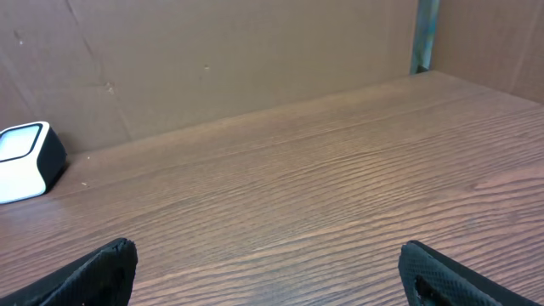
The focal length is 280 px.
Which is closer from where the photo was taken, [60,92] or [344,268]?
[344,268]

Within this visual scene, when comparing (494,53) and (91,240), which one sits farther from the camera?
(494,53)

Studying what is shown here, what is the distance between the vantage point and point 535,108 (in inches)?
18.03

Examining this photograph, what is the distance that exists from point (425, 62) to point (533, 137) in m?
0.335

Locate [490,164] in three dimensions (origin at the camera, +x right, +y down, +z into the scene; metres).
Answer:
(0.290, 0.016, 0.357)

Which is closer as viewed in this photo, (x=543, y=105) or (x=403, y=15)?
(x=543, y=105)

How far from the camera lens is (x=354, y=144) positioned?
1.461 ft

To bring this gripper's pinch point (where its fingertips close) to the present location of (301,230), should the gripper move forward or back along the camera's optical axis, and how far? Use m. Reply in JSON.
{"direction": "forward", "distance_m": 0.216}

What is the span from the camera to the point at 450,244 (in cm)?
26.7

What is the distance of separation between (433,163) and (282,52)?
0.359 meters

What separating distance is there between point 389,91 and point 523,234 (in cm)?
40.4

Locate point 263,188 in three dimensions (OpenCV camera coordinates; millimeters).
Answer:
(-9, 51, 386)

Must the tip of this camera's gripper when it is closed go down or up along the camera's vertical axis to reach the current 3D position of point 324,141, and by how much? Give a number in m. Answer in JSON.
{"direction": "up", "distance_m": 0.052}

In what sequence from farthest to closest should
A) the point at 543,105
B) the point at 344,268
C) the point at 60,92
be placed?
the point at 60,92 → the point at 543,105 → the point at 344,268

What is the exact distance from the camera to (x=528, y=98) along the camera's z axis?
0.487 m

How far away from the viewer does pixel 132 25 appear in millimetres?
494

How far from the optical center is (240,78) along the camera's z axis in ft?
1.913

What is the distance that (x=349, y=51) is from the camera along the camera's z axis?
1.991ft

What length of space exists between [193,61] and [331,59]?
294mm

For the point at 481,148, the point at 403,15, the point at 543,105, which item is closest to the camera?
the point at 481,148

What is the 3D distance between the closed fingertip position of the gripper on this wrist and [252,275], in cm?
19.7

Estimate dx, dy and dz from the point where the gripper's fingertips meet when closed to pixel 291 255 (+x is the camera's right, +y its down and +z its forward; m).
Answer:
(0.023, 0.072, 0.189)

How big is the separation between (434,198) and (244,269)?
0.762 feet

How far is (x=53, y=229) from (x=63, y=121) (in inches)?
10.48

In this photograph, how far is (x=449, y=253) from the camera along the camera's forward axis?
259mm

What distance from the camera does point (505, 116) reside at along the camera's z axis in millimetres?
451

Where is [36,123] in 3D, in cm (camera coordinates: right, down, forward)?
(-42.0, -5.1, 49.2)
